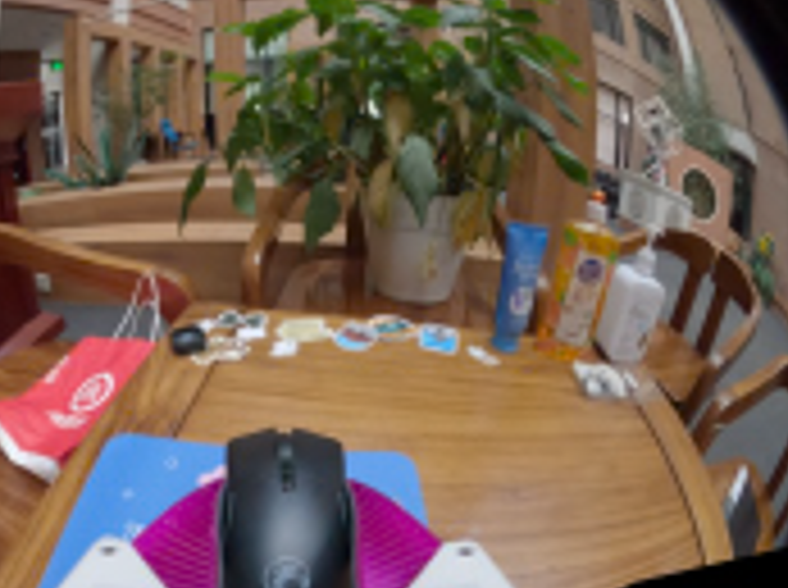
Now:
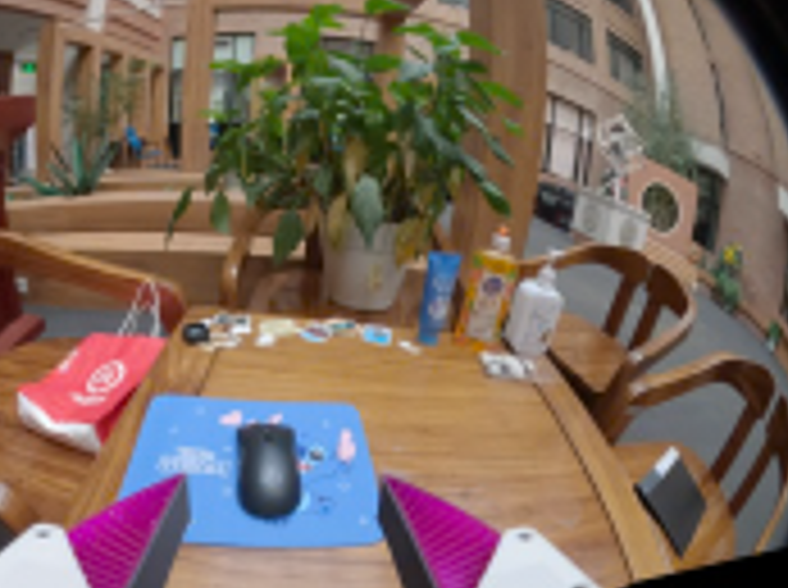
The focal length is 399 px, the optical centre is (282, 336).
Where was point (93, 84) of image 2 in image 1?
[123, 78]
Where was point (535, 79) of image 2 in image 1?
[582, 45]
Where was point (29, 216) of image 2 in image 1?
[53, 211]
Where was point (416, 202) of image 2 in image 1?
[472, 175]
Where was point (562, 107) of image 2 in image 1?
[599, 89]
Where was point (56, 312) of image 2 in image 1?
[79, 309]
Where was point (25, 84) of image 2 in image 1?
[53, 82]
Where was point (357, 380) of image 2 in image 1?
[413, 411]
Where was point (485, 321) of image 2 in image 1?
[579, 319]
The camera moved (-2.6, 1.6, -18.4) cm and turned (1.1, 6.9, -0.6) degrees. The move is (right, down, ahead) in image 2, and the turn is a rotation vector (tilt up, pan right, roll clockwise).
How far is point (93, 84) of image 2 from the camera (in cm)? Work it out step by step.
Match in image 1: (123, 78)
Lens distortion: too large to triangulate
Depth by eye ~ 464.2 cm
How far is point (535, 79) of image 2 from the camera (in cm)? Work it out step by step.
Match in image 1: (582, 45)
Lens distortion: too large to triangulate
Depth by eye ~ 118.7 cm
